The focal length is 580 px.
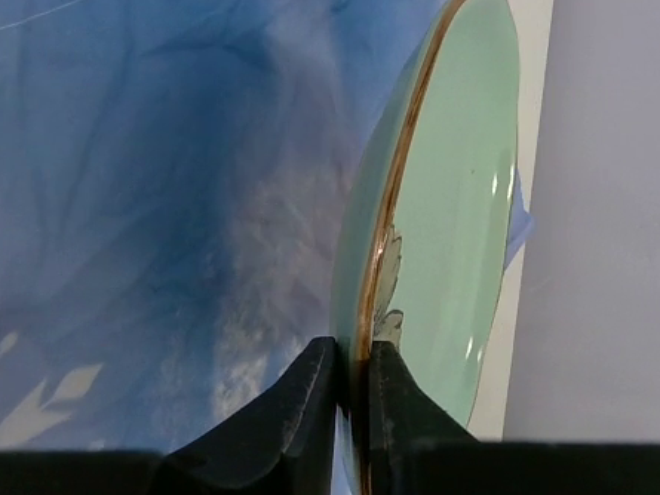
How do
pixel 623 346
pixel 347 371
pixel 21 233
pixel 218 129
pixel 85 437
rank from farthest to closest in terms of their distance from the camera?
pixel 623 346 → pixel 218 129 → pixel 85 437 → pixel 21 233 → pixel 347 371

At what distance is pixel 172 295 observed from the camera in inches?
10.25

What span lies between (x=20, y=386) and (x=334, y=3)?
0.249m

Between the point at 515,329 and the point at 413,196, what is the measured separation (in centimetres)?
63.6

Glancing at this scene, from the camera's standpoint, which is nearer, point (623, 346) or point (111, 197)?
point (111, 197)

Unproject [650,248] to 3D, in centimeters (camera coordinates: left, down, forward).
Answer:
(-38.6, 0.0, 66.9)

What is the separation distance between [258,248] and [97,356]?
3.91 inches

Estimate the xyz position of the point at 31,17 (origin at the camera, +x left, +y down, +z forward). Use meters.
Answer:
(0.097, -0.075, 0.202)

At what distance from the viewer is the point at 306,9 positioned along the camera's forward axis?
0.313 metres

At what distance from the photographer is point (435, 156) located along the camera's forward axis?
0.192 meters

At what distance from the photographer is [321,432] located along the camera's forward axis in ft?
0.353

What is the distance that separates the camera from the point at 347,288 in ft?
0.430

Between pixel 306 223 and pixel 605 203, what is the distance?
0.510 metres

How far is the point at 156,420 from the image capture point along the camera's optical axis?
25.9cm

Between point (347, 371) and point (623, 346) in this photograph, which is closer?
point (347, 371)

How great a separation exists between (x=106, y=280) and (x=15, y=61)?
3.23 inches

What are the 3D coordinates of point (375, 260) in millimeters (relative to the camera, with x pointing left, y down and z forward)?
(-10, 3, 124)

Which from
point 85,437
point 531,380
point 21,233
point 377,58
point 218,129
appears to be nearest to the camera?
point 21,233

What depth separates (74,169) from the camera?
0.218 metres

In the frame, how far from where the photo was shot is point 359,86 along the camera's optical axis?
0.361m

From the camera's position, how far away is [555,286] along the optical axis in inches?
28.92

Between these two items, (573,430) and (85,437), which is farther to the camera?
(573,430)

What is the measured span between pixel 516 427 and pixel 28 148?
72.6cm
